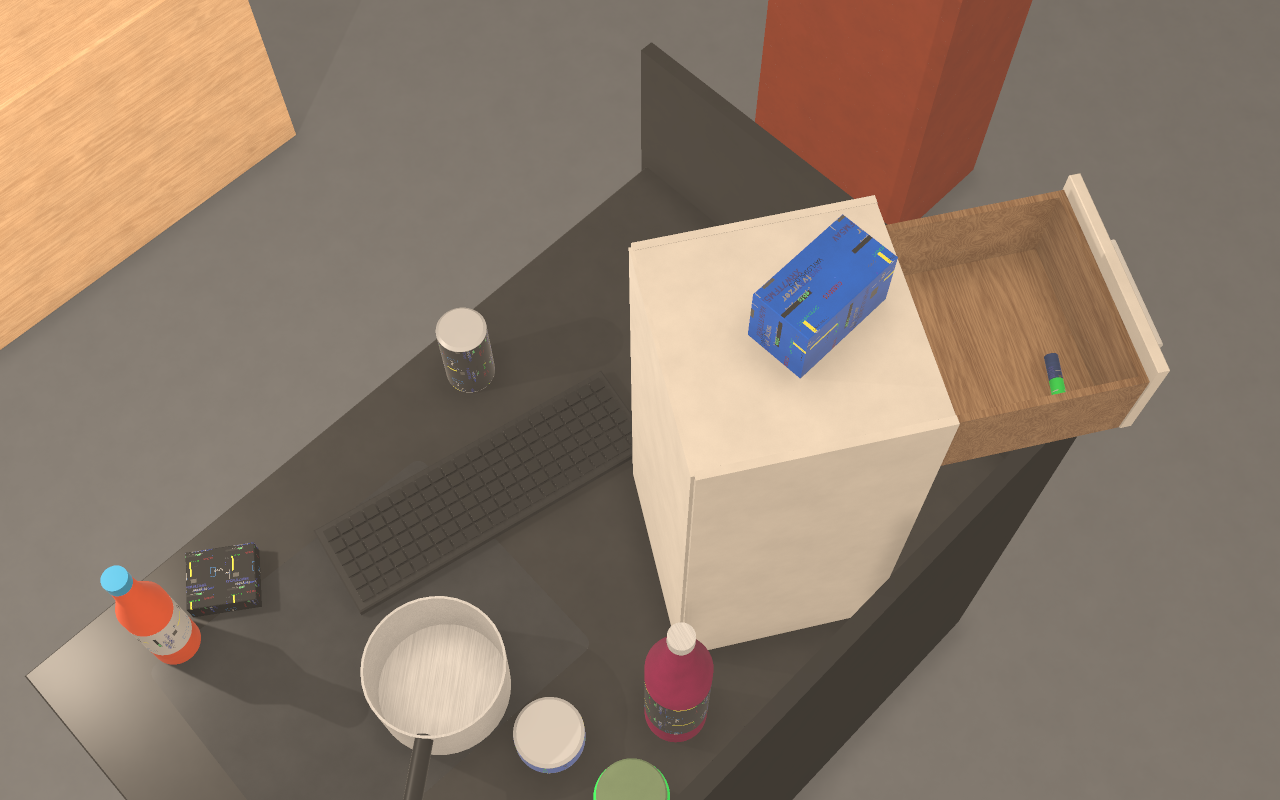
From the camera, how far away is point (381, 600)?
175.9cm

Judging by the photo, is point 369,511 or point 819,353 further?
point 369,511

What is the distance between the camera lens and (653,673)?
1520 millimetres

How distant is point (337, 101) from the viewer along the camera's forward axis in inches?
113.91

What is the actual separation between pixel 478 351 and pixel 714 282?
54.7cm

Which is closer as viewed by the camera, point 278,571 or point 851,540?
point 851,540

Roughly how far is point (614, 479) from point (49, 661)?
2.425 ft

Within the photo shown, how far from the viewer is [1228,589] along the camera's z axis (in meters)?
2.411

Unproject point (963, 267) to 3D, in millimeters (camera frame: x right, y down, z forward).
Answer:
(348, -142, 1508)

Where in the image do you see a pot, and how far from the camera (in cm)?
(436,679), 172.1 cm

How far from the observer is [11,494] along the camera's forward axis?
2498 mm

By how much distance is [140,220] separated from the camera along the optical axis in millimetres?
2676

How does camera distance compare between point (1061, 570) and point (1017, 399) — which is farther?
point (1061, 570)

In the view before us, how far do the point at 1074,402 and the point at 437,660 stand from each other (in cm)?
83.6

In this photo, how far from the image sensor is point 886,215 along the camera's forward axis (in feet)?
8.792

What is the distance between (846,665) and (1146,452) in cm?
125.6

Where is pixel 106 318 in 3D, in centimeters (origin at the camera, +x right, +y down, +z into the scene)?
(-101.2, -15.5, 266.1)

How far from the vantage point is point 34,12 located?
7.704ft
